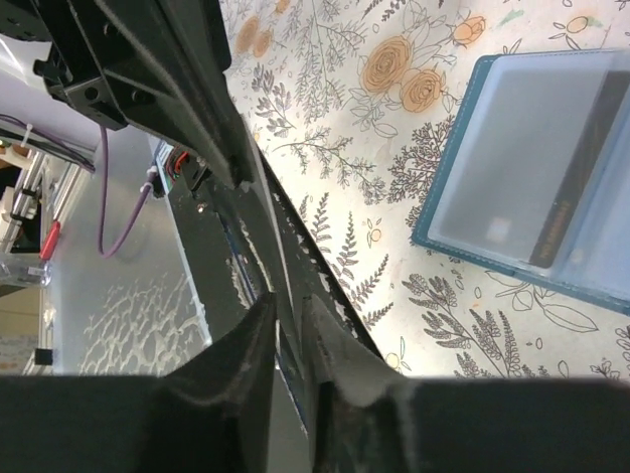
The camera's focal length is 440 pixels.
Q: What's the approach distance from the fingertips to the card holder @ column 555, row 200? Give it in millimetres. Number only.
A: 48
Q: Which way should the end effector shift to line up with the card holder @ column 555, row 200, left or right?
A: right
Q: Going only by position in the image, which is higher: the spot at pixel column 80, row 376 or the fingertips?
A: the fingertips
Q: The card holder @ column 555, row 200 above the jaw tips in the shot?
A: yes
